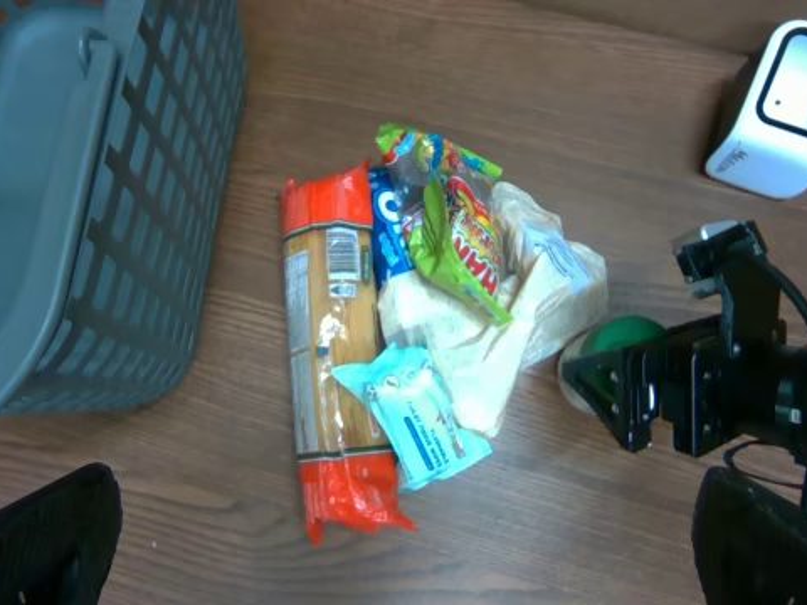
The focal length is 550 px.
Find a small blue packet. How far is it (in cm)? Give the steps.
Location: (395, 384)
Endpoints: (379, 356), (450, 474)
Size in pixels = √((450 − 379)² + (474 − 356)²) = 138 px
Actual size ≈ 10.2 cm
Distance from the camera = focal length × actual size / size in pixels = 550 × 10.2 / 138 = 40.7 cm
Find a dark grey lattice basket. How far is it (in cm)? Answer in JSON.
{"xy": [59, 220], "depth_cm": 22.0}
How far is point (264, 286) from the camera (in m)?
0.481
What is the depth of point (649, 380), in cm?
31.6
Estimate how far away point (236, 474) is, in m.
0.440
